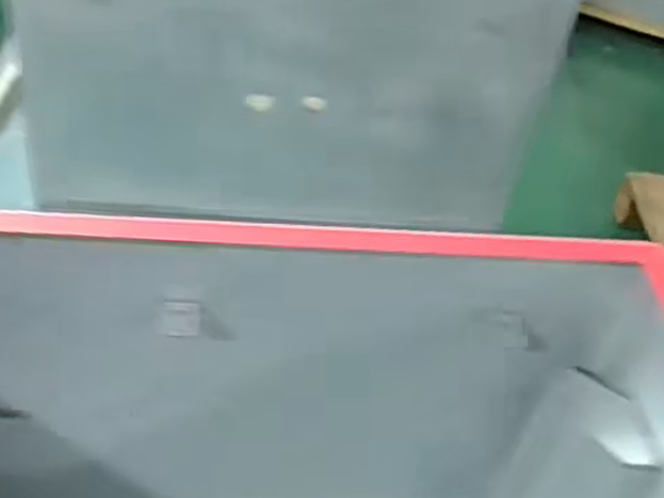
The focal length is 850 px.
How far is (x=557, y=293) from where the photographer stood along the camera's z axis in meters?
0.511

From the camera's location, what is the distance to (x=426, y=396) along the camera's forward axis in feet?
1.760

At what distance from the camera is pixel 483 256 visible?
50.8 cm

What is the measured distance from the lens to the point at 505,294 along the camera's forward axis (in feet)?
1.670

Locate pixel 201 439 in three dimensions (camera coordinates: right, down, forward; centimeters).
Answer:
(-8.7, 12.7, 55.4)

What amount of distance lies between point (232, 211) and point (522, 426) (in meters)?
0.533

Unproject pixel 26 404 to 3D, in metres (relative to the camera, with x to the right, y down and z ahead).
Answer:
(-0.195, 0.099, 0.524)

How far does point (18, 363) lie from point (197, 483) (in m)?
0.157

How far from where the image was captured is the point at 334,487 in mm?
581

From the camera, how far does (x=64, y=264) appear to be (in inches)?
18.80

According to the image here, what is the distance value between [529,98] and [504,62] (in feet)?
0.172

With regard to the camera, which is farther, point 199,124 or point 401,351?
point 199,124

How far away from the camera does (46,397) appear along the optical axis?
523 mm

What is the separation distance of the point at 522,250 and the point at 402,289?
7.4 cm

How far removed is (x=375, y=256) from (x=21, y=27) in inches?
20.27

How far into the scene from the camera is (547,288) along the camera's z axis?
0.508 metres

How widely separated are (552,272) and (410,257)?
0.268ft

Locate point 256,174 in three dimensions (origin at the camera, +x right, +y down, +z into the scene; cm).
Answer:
(-8.7, -8.4, 97.8)

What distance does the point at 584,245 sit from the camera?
1.617 ft
